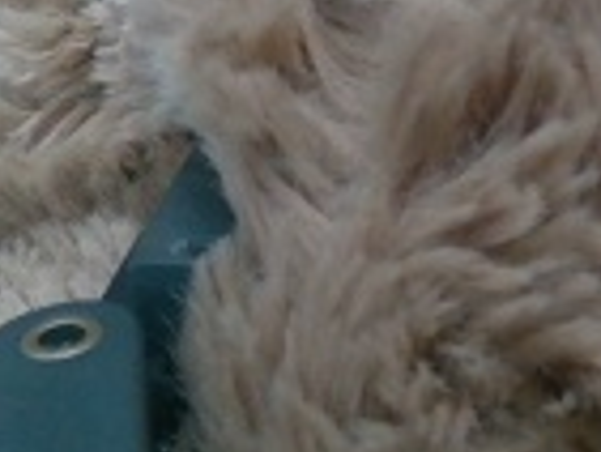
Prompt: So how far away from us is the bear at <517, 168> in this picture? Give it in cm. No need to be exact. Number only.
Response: 7

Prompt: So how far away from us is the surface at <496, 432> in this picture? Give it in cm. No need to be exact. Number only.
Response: 7

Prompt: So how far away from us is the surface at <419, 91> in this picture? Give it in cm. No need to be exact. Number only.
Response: 7

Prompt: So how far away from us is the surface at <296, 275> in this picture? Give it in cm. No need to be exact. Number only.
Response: 7

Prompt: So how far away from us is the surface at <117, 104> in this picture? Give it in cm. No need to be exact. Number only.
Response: 10

